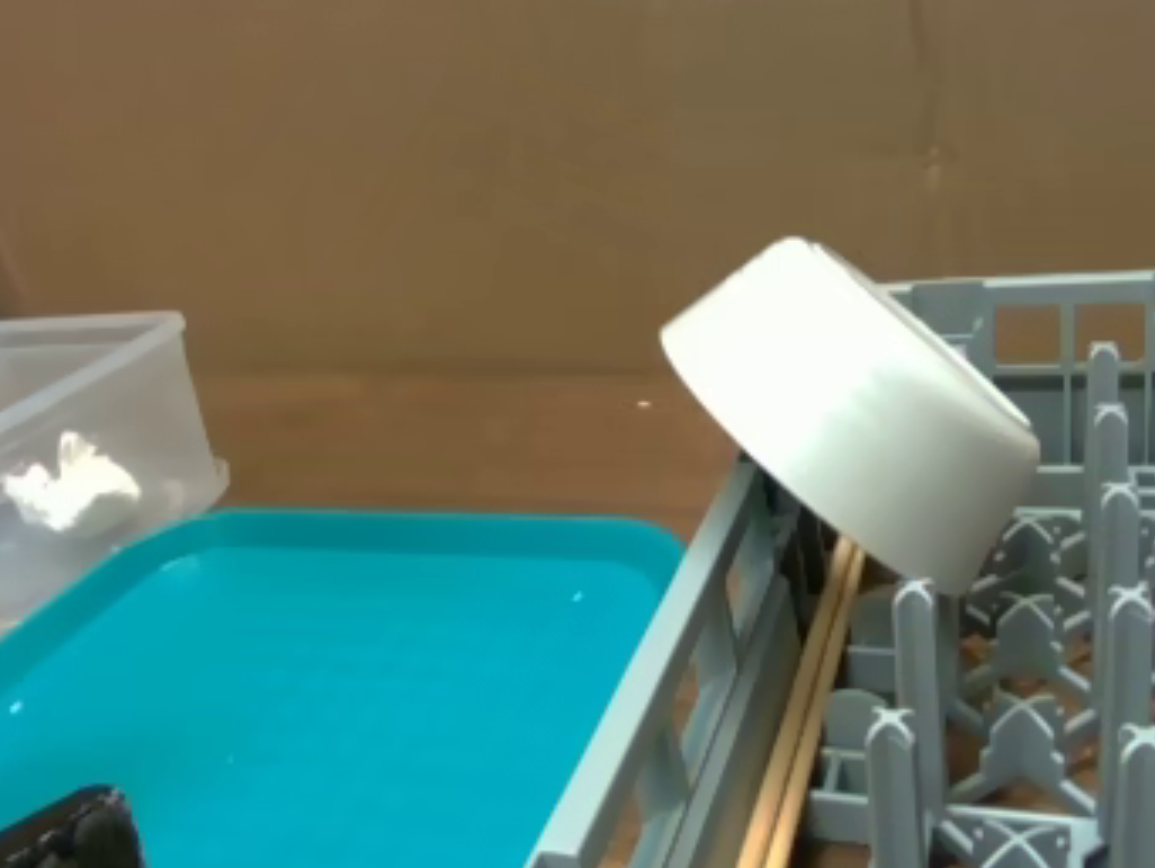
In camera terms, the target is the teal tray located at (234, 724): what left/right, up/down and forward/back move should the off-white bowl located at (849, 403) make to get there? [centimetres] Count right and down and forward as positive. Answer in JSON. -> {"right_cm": -21.5, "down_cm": 12.0, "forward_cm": 15.7}
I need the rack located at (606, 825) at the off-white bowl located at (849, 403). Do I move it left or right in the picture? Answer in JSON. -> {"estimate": "right"}
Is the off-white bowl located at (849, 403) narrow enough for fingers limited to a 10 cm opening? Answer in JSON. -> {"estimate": true}
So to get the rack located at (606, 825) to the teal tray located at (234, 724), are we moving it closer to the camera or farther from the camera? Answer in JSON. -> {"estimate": "farther"}
